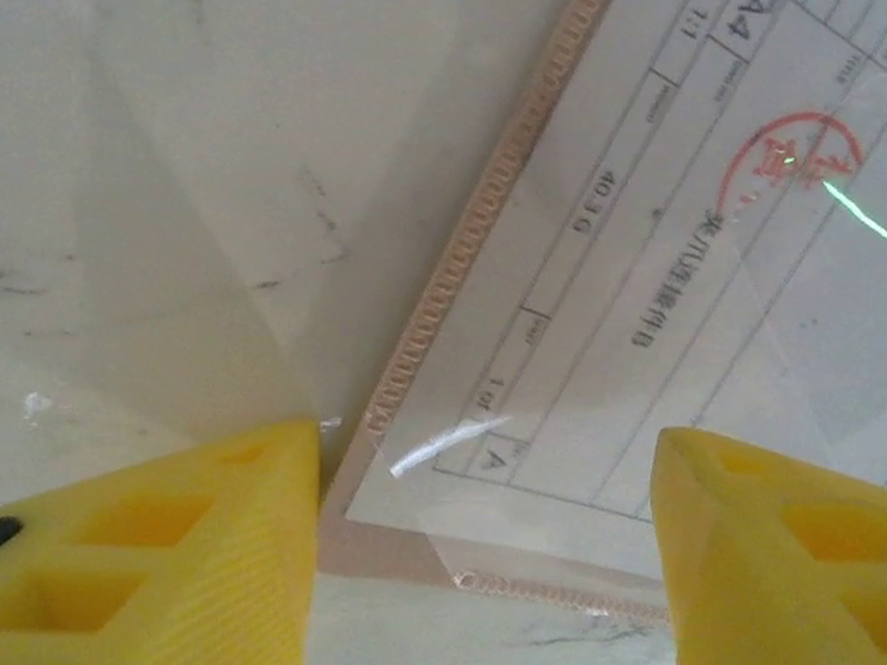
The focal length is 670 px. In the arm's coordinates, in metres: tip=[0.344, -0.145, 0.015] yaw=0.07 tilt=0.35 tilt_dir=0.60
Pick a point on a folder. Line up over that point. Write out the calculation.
Folder: at (369, 545)
Where the gripper would land: (486, 443)
Error right in the picture ~ -0.017 m
Error up in the picture ~ -0.016 m
Picture right, in the arm's axes = (cos(yaw), sin(yaw)) = (cos(0.07), sin(0.07)) = (0.998, 0.070)
Picture up, in the arm's axes = (-sin(yaw), cos(yaw)) = (-0.070, 0.998)
Move = error right * picture right + error up * picture up = -0.017 * (0.998, 0.070) + (-0.016) * (-0.070, 0.998) = (-0.016, -0.017) m
Target = tip + move = (0.344, -0.145) + (-0.016, -0.017) = (0.328, -0.162) m
Distance to move = sqrt((-0.016)**2 + (-0.017)**2) = 0.023 m
Lined up before the move (within 0.02 m)? 0.023 >= 0.02, so no
